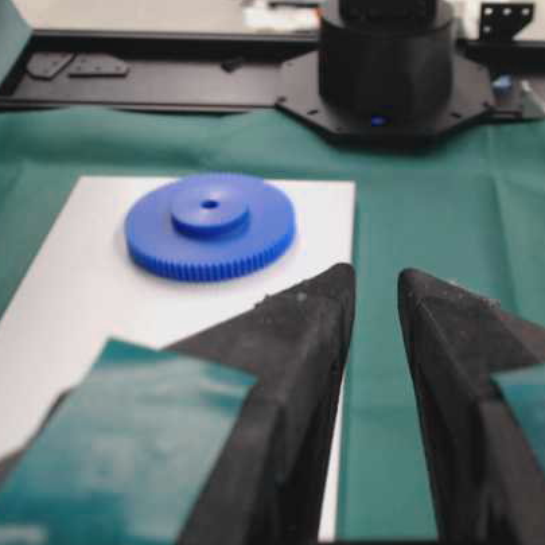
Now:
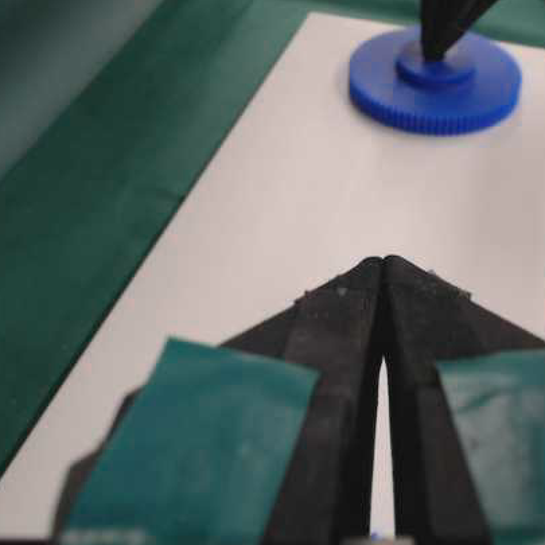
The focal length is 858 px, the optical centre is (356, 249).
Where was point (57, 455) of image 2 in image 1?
out of view
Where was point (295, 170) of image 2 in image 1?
[77, 341]
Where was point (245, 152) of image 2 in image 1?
[23, 331]
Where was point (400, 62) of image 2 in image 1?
[175, 214]
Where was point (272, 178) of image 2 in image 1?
[54, 353]
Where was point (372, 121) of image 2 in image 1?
[153, 277]
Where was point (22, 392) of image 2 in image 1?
out of view
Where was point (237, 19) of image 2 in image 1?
[6, 193]
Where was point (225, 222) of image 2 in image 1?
[7, 409]
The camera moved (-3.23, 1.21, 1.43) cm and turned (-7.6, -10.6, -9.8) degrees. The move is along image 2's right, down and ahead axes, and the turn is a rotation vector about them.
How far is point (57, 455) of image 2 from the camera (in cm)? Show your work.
In image 1: out of view, so can't triangulate
Estimated depth ~ 35.4 cm
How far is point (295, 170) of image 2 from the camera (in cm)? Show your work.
In image 1: (77, 341)
Lens distortion: small
Without the rotation = (77, 341) rotated by (7.6, 10.6, 9.8) degrees = (243, 192)
Parallax in x = 243 - 295 = -52 px
Pixels from centre = 243 - 356 = -113 px
Depth = (focal length * move right - pixels from centre * move ahead) / parallax = (858 * (-3.23) - (-113) * 1.43) / (-52) = (-2771.34 - (-161.59)) / (-52) = -2609.75 / (-52) = 50.2 cm
